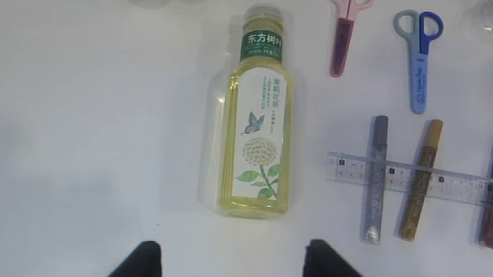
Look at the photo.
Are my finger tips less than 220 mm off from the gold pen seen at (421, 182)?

no

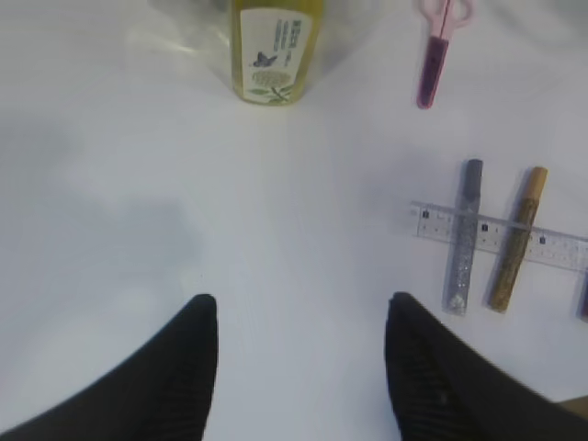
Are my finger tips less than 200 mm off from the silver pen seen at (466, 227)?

no

